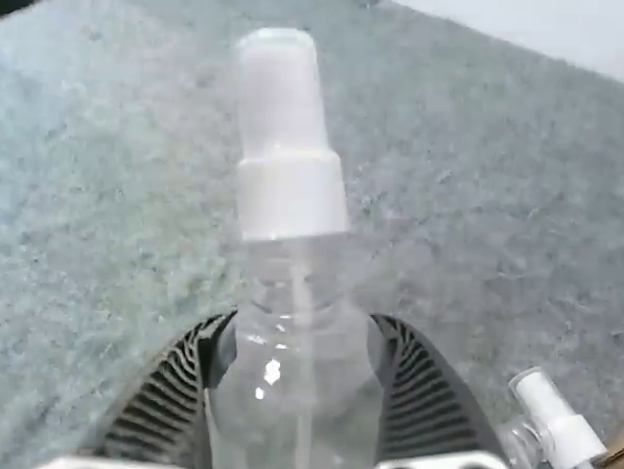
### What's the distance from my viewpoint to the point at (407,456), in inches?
3.1 in.

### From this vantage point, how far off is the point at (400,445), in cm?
8.2 cm.

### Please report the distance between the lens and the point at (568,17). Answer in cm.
42.7 cm.

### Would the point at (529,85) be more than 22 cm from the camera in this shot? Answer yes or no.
Yes.

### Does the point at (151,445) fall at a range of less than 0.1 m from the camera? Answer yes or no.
Yes.

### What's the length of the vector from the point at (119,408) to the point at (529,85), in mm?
430 mm.

